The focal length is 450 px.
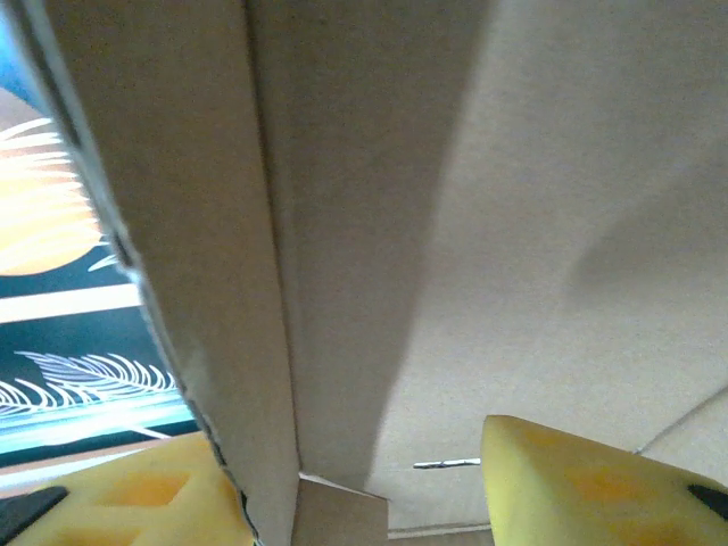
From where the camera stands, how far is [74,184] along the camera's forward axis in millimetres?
413

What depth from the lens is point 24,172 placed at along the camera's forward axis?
0.39 m

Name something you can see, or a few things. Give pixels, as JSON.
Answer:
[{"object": "upright cardboard wall", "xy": [171, 228]}]

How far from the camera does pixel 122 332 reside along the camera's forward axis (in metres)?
0.59

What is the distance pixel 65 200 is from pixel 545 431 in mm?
478

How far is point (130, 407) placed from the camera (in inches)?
28.10

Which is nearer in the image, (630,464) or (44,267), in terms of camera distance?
(630,464)

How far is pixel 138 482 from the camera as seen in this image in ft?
0.23

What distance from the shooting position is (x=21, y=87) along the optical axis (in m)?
0.34

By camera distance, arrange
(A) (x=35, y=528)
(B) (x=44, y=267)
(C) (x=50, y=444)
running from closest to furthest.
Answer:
(A) (x=35, y=528) < (B) (x=44, y=267) < (C) (x=50, y=444)

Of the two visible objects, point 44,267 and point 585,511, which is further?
point 44,267

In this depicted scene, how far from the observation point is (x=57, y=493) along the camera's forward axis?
0.209 ft

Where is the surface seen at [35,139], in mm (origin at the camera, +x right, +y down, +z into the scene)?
(-277, -117, 375)

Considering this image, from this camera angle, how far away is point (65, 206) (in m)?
0.43

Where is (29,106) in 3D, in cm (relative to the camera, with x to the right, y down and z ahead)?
(-26.7, -13.7, 35.5)

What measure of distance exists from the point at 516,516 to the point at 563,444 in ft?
0.05

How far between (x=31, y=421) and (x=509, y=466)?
2.743ft
